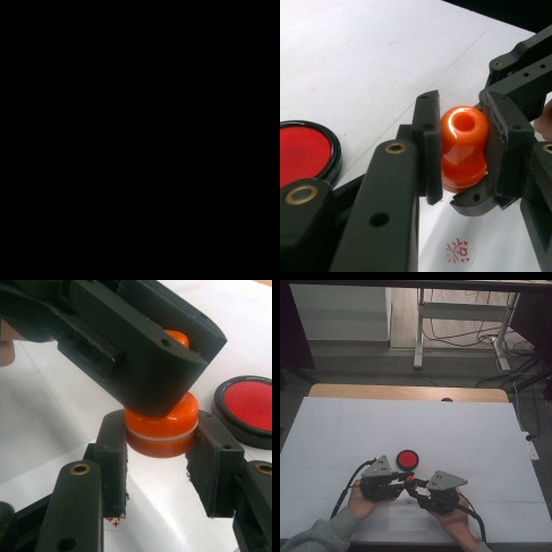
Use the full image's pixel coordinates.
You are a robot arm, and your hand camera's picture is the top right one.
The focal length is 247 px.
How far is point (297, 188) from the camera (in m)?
0.059
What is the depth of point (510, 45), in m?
0.372
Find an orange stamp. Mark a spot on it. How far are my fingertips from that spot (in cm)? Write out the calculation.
Where the fingertips would meet: pixel (455, 125), depth ≈ 10.8 cm
Orange stamp: pixel (463, 149), depth ≈ 9.5 cm
Forward = object depth - fingertip depth = 9.5 - 10.8 = -1.3 cm
Right of the fingertips ≈ 0.2 cm
Down from the fingertips ≈ 1.0 cm
Straight-line distance = sqrt(forward^2 + right^2 + down^2) = sqrt((-1.3)^2 + 0.2^2 + 1.0^2) = 1.7 cm
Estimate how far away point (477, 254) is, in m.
0.158
